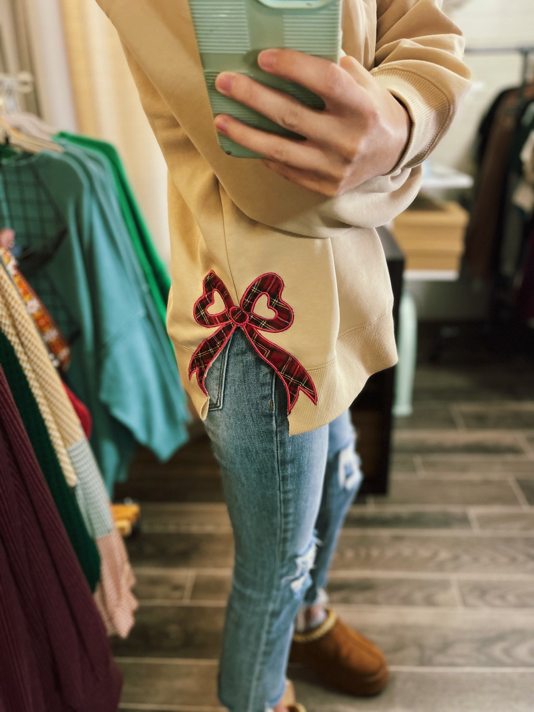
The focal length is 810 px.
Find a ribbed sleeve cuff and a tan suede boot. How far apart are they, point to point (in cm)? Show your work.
Ribbed sleeve cuff: at (418, 111), depth ≈ 82.1 cm
Tan suede boot: at (342, 657), depth ≈ 139.1 cm
Gap across the image ≈ 76.6 cm
Depth gap = 139.1 - 82.1 = 57.0 cm
Straight-line distance = √(gap across the image² + depth gap²) = √(76.6² + 57.0²) = 95.5 cm
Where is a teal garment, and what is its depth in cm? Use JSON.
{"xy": [128, 254], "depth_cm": 150.1}
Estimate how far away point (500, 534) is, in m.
1.756
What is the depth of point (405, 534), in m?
1.775
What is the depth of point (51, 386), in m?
1.096
